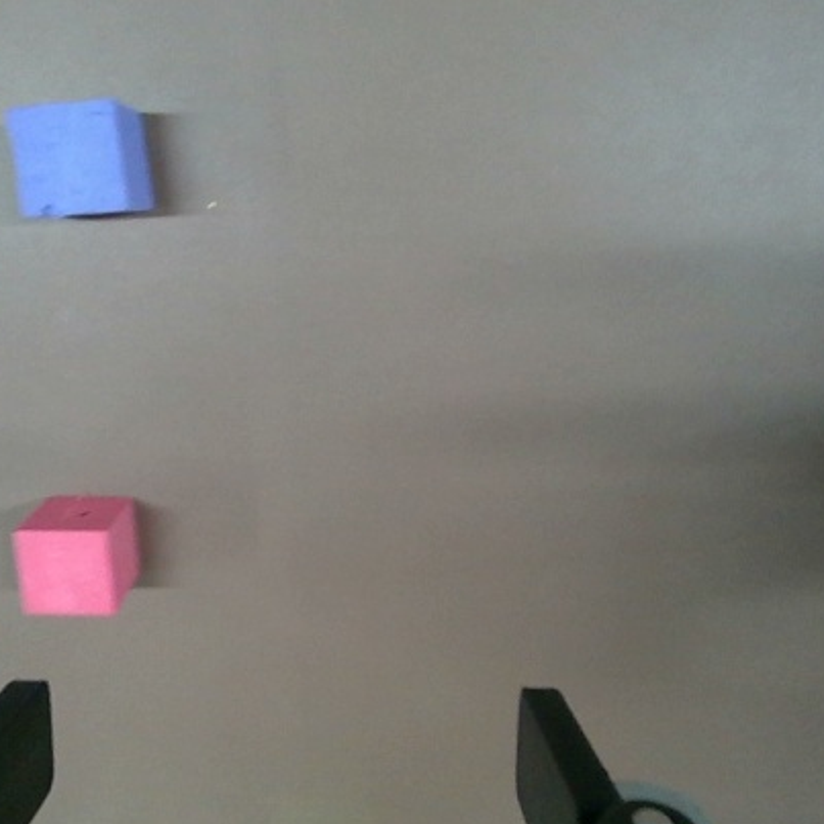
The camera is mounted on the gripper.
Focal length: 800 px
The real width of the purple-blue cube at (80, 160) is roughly 0.078 m.
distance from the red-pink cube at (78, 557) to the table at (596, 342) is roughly 0.359 m
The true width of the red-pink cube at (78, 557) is 0.085 m.
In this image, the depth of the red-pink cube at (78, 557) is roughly 0.501 m.
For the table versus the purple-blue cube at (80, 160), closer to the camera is the purple-blue cube.
